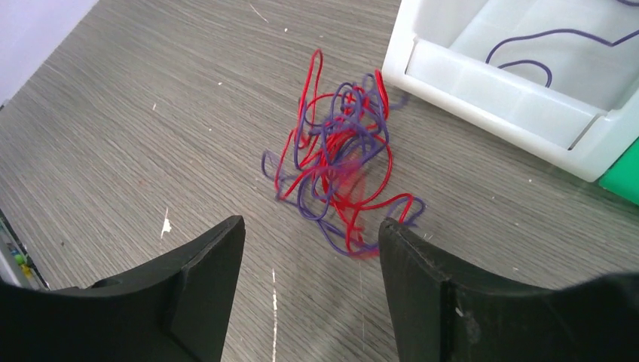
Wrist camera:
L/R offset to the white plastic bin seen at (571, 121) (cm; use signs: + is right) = 11.5
